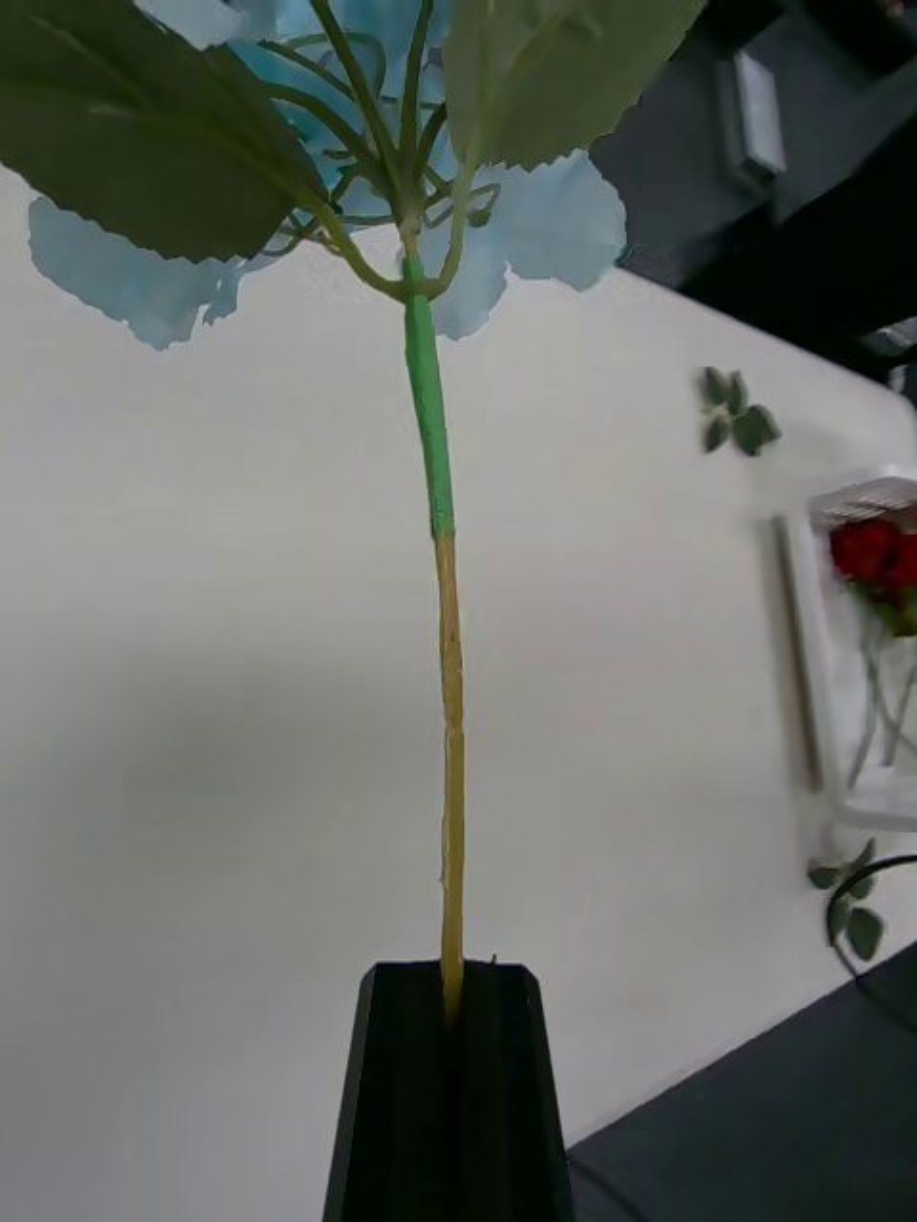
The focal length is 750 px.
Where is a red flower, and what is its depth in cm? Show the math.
Position in the image: (874, 548)
Opposite edges: (846, 575), (881, 520)
Span in the image = sqrt((881 - 846)**2 + (575 - 520)**2) = 65 px
True span ~ 7.0 cm
Distance = focal length * true span / span in the image = 750 * 7.0 / 65 = 80.8 cm
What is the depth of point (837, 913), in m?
0.781
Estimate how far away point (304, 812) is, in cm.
45.0
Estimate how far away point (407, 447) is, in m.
0.535
